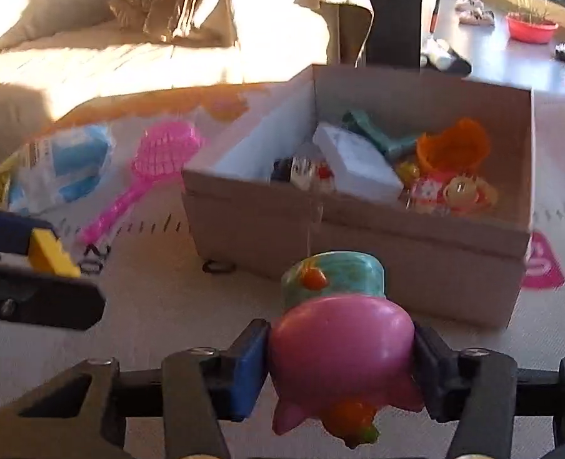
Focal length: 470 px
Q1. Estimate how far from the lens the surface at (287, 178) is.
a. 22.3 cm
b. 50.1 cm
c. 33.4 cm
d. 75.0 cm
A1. c

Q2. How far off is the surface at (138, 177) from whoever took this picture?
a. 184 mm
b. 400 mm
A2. b

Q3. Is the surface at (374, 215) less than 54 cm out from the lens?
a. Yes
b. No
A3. a

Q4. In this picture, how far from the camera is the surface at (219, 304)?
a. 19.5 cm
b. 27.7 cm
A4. b

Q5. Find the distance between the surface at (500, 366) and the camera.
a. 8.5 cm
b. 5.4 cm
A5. a

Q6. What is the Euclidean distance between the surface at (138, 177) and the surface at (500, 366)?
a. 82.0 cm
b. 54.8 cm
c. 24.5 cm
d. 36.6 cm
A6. d

